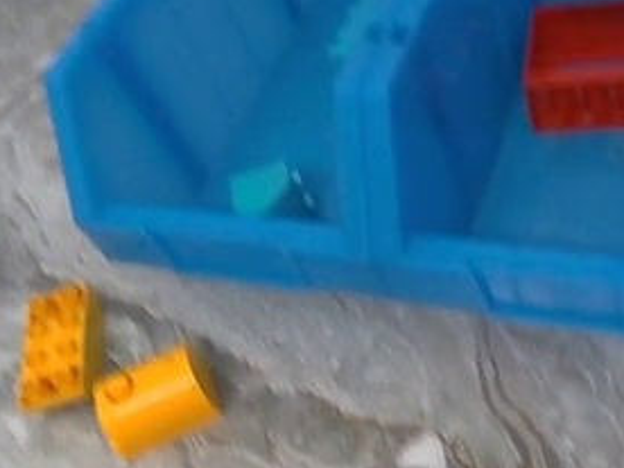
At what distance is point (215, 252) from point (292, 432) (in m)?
0.086

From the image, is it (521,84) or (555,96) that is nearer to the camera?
(555,96)

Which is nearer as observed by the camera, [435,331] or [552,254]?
[552,254]

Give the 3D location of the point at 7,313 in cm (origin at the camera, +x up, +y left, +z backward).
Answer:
(-4.2, 15.7, -48.4)

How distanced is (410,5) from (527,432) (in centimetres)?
17.4

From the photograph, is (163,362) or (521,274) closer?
(521,274)

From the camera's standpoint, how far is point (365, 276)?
363mm

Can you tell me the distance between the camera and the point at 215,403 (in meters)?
0.394

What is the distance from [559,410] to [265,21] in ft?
0.947

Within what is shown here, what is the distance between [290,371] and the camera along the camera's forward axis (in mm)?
397

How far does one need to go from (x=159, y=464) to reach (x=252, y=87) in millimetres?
223

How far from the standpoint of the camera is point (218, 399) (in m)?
0.398

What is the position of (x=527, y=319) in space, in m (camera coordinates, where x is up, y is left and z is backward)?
(-0.035, -0.087, -0.347)

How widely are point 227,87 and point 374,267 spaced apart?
182mm

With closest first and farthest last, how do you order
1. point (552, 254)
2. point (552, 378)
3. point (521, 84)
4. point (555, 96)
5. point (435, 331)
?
point (552, 254)
point (552, 378)
point (435, 331)
point (555, 96)
point (521, 84)

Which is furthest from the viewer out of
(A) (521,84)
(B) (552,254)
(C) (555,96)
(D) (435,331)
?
(A) (521,84)

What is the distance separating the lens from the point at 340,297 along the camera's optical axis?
0.414 meters

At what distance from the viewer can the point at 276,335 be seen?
0.413 metres

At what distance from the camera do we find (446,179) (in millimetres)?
381

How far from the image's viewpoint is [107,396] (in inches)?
15.11

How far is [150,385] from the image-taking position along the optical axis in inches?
15.05

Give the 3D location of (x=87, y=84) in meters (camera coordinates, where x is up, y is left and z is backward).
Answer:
(0.065, 0.097, -0.408)

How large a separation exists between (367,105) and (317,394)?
13.2cm
